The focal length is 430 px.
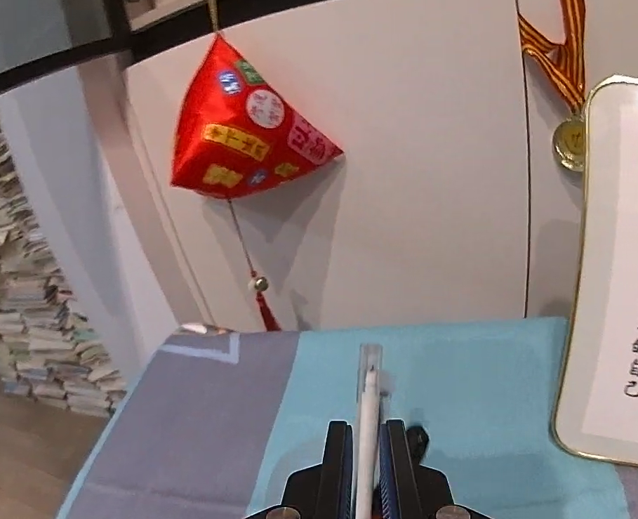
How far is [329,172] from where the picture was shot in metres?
0.551

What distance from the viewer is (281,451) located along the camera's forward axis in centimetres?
29.6

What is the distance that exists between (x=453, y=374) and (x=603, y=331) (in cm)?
13.6

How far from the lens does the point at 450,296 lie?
0.598 metres

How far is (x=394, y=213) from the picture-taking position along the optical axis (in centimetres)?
55.7

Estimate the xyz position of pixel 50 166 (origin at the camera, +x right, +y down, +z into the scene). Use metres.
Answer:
(-0.424, -0.159, 0.578)

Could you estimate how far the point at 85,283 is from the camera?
69.6 centimetres

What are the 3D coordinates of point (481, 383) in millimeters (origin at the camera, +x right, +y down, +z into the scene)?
(125, 94, 307)

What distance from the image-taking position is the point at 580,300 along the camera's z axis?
0.729 ft

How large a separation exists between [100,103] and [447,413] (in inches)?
22.75

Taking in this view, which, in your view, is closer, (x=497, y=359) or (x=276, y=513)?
(x=276, y=513)

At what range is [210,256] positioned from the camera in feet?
2.211

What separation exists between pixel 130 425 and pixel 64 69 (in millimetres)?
471

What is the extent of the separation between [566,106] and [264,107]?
34.0 cm

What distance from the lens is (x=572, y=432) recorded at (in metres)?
0.227

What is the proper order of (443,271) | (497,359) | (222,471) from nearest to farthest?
(222,471), (497,359), (443,271)

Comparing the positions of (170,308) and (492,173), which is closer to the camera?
(492,173)

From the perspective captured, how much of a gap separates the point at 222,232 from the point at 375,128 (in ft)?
0.913

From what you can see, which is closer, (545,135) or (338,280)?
(545,135)

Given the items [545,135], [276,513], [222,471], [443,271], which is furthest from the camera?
[443,271]

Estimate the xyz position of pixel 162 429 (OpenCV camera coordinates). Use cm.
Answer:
(-14.1, 14.4, 34.1)

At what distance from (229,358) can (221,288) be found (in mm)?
308

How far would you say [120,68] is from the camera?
1.778 feet
